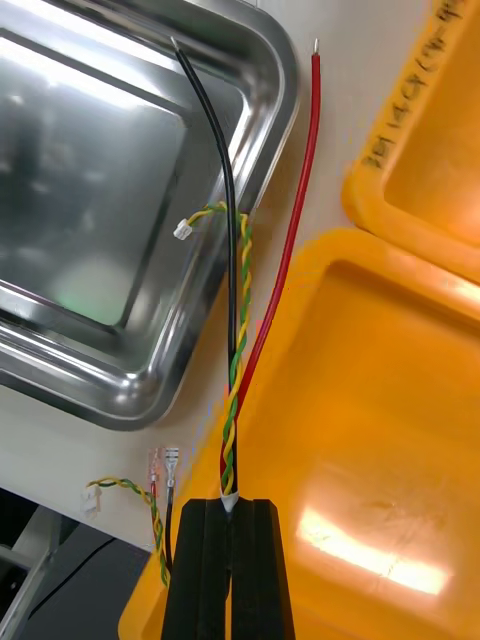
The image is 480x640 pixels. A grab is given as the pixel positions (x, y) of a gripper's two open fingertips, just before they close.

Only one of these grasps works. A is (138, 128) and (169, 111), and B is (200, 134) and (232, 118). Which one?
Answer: B

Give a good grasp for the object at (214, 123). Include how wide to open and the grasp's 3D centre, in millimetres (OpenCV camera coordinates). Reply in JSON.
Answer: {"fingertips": [[182, 138], [242, 95]], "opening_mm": 43, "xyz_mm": [-12, -120, 233]}

